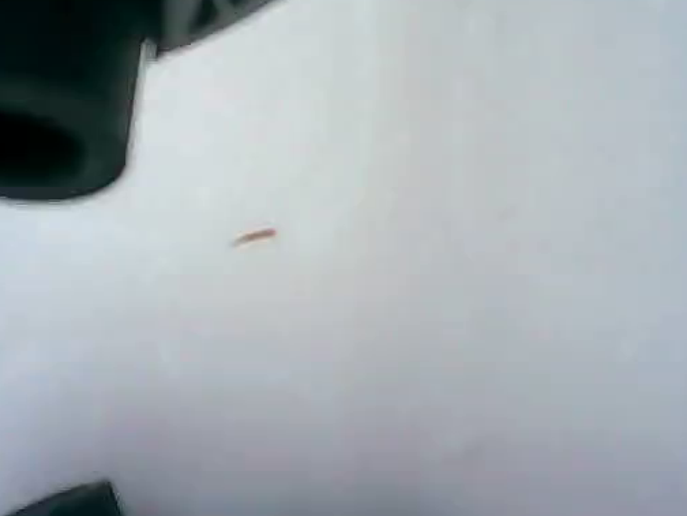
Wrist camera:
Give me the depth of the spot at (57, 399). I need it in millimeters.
232mm.

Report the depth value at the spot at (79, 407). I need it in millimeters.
Its depth is about 232mm.

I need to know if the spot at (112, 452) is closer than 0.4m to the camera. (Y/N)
Y.

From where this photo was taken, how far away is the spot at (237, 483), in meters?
Its depth is about 0.236m.

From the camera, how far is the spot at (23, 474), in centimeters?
I'd say 23.6cm.

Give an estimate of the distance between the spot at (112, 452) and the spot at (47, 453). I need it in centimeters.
2.5cm

